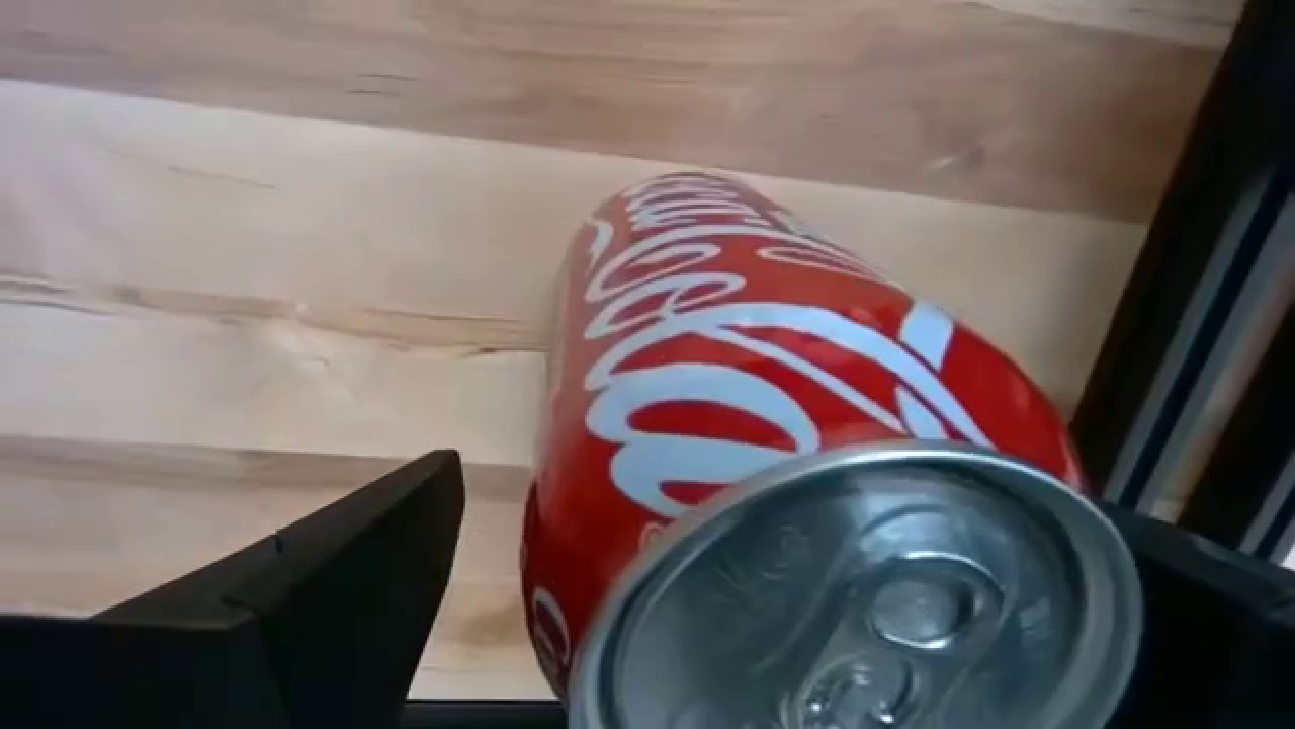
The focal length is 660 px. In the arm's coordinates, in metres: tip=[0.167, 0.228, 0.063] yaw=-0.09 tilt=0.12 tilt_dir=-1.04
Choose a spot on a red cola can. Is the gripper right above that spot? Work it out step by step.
Red cola can: pixel (824, 557)
Where the gripper would land: (723, 474)
Error right in the image ~ 0.002 m
Error up in the image ~ 0.022 m, after correcting for the viewing angle (in raw pixels, the point is below the landing spot)
Image right, in the arm's axes = (cos(yaw), sin(yaw)) = (cos(-0.09), sin(-0.09)) = (0.996, -0.090)
Image up, in the arm's axes = (-sin(yaw), cos(yaw)) = (0.090, 0.996)
Move = error right * image right + error up * image up = 0.002 * (0.996, -0.090) + 0.022 * (0.090, 0.996) = (0.004, 0.022) m
Target = tip + move = (0.167, 0.228) + (0.004, 0.022) = (0.171, 0.250) m
Length of the move = sqrt(0.004**2 + 0.022**2) = 0.022 m
Lined up (within 0.02 m)? 0.022 >= 0.02, so no
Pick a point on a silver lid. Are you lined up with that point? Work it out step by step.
Silver lid: pixel (893, 590)
Where the gripper would land: (723, 474)
Error right in the image ~ 0.008 m
Error up in the image ~ 0.018 m, after correcting for the viewing angle (in raw pixels, the point is below the landing spot)
Image right, in the arm's axes = (cos(yaw), sin(yaw)) = (cos(-0.09), sin(-0.09)) = (0.996, -0.090)
Image up, in the arm's axes = (-sin(yaw), cos(yaw)) = (0.090, 0.996)
Move = error right * image right + error up * image up = 0.008 * (0.996, -0.090) + 0.018 * (0.090, 0.996) = (0.010, 0.017) m
Target = tip + move = (0.167, 0.228) + (0.010, 0.017) = (0.177, 0.245) m
Length of the move = sqrt(0.010**2 + 0.017**2) = 0.01972 m
Lined up (within 0.02 m)? 0.01972 < 0.02, so yes
